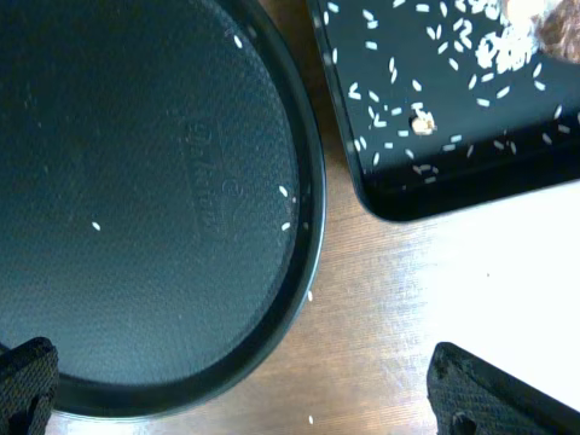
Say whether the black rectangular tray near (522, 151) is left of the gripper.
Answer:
Nope.
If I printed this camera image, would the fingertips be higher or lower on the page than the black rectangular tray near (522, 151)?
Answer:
Lower.
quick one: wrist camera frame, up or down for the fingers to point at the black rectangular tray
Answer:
Up.
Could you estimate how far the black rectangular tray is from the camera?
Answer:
23.0 centimeters.
